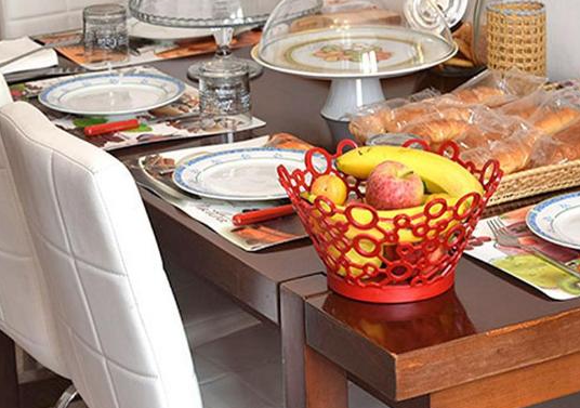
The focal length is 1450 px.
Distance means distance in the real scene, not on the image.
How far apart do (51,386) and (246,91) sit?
71cm

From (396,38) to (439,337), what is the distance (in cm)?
84

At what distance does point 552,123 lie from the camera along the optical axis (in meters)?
1.86

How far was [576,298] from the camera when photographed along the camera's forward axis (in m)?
1.45

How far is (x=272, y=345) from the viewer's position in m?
2.11

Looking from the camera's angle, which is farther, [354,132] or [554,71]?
[554,71]

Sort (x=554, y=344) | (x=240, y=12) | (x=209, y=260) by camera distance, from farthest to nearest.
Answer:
(x=240, y=12), (x=209, y=260), (x=554, y=344)

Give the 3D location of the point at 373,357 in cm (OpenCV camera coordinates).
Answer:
(8, 15, 139)

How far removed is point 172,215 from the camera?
5.89ft

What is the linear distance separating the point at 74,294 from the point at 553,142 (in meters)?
0.62

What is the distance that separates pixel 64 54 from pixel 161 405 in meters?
1.14

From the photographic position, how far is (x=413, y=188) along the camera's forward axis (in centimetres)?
145

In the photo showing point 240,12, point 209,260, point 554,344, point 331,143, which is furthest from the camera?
point 240,12

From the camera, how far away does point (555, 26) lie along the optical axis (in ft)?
7.56

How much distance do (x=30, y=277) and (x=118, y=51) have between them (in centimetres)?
71

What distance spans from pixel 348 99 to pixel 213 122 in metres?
0.22

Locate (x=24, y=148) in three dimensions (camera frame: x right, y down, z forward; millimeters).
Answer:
(-305, -63, 1684)

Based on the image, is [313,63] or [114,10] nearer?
[313,63]

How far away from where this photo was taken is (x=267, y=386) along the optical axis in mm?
1984

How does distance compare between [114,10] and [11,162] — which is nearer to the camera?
[11,162]

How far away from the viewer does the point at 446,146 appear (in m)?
1.64

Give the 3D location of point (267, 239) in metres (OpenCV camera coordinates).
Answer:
(-0.03, 0.04, 1.69)

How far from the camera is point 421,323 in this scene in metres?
1.43
